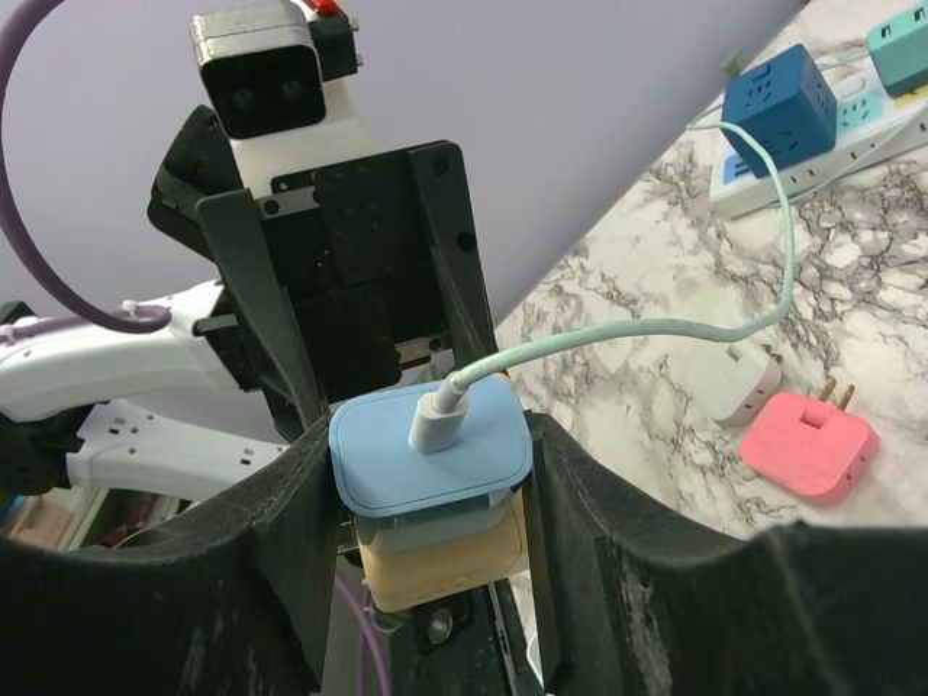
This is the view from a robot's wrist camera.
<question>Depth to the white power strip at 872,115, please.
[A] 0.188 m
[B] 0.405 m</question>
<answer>B</answer>
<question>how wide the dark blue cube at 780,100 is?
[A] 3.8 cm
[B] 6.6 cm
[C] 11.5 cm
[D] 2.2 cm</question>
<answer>B</answer>
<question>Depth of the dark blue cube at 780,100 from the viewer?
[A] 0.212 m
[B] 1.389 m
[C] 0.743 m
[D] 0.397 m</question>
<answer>D</answer>
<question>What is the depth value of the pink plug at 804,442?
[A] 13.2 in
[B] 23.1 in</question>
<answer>A</answer>
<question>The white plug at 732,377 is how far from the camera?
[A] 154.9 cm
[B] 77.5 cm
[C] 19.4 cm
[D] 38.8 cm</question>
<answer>D</answer>
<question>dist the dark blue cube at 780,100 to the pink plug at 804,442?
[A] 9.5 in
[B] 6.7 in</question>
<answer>A</answer>
